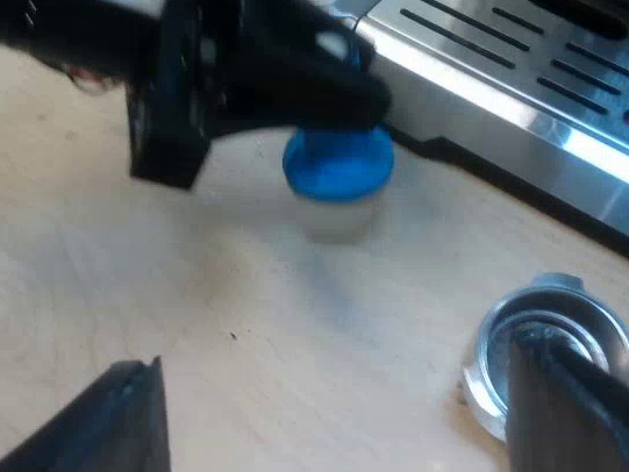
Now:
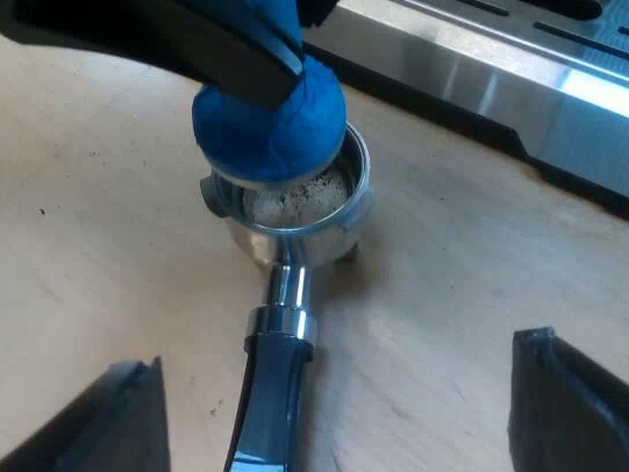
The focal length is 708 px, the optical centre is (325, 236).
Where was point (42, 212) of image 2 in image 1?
[233, 336]
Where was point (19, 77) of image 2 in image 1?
hidden
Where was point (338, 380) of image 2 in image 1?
out of view
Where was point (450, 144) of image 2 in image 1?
out of view
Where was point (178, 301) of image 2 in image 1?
[390, 455]
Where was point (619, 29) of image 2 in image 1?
out of view
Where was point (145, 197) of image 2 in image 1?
[337, 325]
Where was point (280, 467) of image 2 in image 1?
out of view
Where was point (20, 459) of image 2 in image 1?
on the gripper
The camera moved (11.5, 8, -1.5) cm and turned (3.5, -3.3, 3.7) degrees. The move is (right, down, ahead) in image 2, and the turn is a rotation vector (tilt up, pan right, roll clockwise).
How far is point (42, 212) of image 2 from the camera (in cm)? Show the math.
Match in image 1: (233, 336)
Lens distortion: small
Without the rotation = (233, 336) rotated by (-3.5, 3.3, -3.7) degrees = (281, 384)
Parallax in x = 281 - 42 = 239 px
Pixels from centre = 281 - 325 = -44 px
Depth = (focal length × move right - pixels from centre × move ahead) / parallax = (708 × 11.5 - (-44) × (-1.5)) / 239 = (8142 - 66) / 239 = 8076 / 239 = 33.8 cm
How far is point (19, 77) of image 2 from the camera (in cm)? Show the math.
Match in image 1: hidden, so can't triangulate
Depth by eye ≈ 40.0 cm
